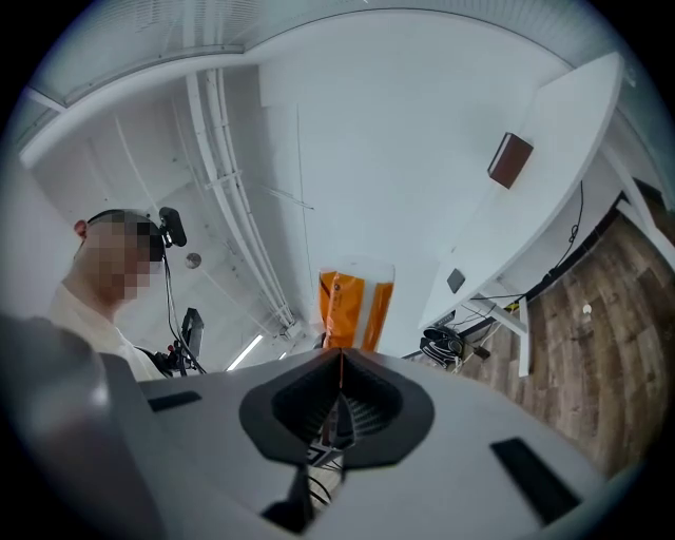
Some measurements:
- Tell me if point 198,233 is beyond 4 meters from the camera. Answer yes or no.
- No
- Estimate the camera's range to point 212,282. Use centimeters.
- 279.2 centimeters
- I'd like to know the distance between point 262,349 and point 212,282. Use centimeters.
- 354.3 centimeters
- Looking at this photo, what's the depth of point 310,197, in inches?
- 62.8 inches
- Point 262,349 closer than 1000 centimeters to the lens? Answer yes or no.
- Yes
